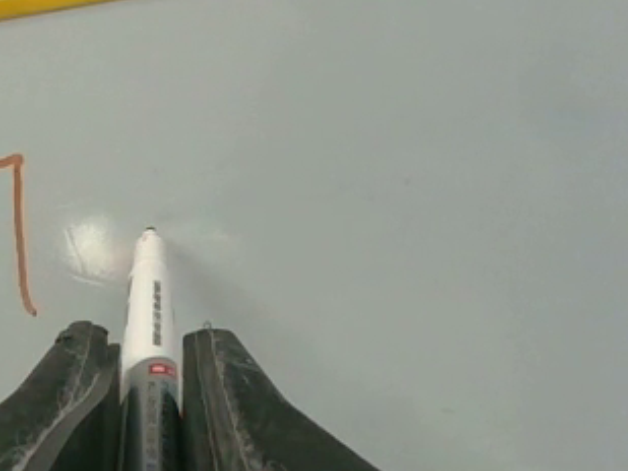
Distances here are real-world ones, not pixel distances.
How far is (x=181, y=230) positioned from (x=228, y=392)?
13.0 cm

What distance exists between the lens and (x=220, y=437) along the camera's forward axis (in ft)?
0.302

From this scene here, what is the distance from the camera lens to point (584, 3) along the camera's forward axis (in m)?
0.217

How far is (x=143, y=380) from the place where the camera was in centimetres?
12.8

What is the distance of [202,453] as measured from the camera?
0.098 meters

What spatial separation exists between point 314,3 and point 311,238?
0.194 ft

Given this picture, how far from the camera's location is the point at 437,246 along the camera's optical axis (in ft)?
0.757

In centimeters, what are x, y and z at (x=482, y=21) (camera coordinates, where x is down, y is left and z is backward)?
(-5.1, -3.9, -21.8)

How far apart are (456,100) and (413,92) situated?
1.0 centimetres

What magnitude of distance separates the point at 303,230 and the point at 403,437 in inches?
2.47

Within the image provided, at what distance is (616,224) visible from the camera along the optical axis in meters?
0.229

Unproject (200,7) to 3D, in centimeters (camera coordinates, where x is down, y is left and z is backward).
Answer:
(-5.7, 2.9, -21.8)

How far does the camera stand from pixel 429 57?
0.722 ft

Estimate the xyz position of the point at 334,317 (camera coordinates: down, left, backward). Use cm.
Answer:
(2.2, -0.4, -23.6)

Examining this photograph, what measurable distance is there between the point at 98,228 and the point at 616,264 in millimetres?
132

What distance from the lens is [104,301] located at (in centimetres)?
23.9

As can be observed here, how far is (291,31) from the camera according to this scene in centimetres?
21.9

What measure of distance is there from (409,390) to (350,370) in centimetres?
1.6
